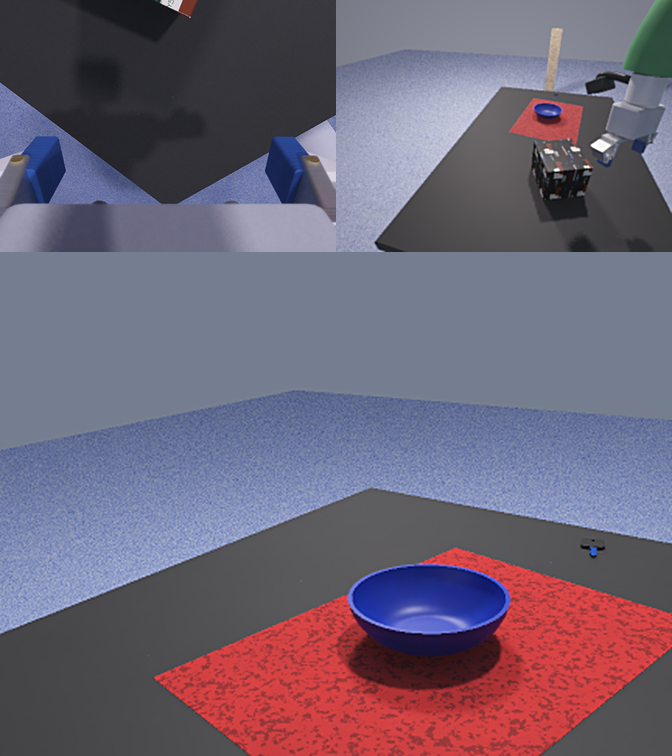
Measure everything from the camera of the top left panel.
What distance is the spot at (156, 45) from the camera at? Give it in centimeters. 24.9 cm
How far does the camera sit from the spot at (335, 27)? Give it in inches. 8.7 in
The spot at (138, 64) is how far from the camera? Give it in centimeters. 26.1 cm
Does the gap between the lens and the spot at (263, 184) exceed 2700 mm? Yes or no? No
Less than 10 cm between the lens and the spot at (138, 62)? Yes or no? No
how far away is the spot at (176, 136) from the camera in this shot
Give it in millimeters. 305 mm
